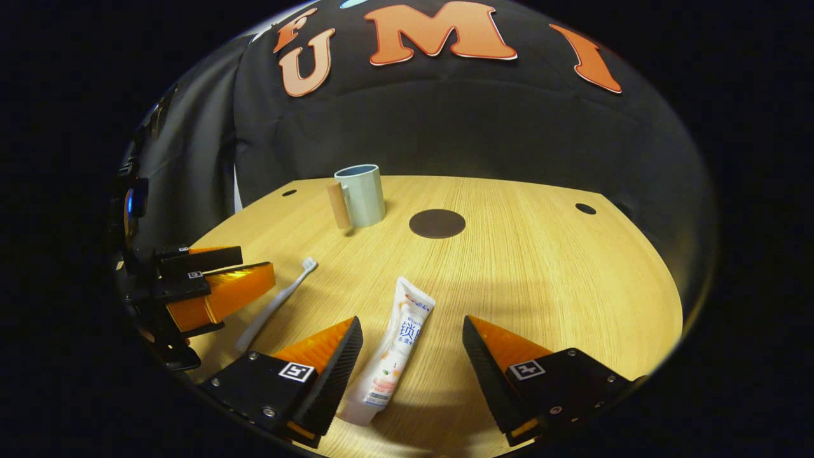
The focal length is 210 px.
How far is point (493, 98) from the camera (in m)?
0.315
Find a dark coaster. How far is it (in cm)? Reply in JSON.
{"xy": [436, 223], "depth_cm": 31.1}
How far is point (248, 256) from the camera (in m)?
0.284
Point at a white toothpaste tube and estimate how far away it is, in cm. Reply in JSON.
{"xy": [402, 336], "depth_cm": 14.0}
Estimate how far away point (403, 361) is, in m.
0.125
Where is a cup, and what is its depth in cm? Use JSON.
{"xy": [354, 193], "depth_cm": 28.8}
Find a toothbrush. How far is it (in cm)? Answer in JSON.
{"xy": [309, 264], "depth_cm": 24.6}
